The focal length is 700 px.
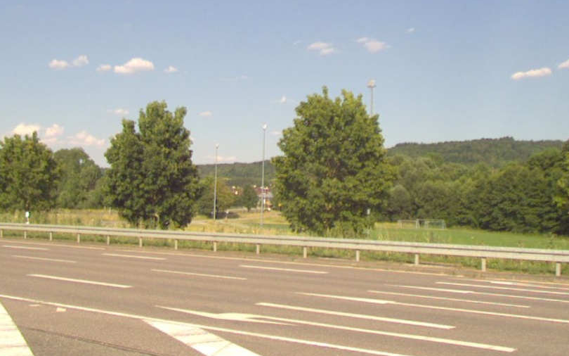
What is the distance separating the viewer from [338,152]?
3775cm

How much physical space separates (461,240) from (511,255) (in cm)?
201

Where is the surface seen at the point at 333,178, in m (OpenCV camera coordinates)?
(2.53, 0.02, 37.54)

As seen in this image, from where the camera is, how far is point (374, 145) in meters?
38.6

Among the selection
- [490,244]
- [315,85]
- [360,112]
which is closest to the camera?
[490,244]

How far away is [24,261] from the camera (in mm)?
14507

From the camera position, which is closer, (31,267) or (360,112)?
(31,267)

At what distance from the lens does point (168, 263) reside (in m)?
16.1

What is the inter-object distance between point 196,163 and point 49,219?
55.9 ft

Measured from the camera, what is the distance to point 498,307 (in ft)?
34.1

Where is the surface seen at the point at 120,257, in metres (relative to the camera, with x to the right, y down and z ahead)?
(-4.12, 1.94, 17.23)

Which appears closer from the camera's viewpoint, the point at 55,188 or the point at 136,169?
the point at 136,169

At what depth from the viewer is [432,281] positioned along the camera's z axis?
14640 mm

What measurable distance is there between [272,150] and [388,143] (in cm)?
668

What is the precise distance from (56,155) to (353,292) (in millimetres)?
51742

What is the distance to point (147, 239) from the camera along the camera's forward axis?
2693 cm

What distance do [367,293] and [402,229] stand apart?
15212mm

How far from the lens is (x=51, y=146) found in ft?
191

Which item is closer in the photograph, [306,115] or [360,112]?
[360,112]

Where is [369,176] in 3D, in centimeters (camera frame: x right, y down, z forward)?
(442, -7, 3795)

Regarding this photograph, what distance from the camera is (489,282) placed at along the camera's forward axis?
1528 centimetres

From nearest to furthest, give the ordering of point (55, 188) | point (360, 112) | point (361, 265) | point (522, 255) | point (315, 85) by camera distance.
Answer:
point (361, 265), point (522, 255), point (360, 112), point (315, 85), point (55, 188)

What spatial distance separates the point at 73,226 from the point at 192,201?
14450 mm
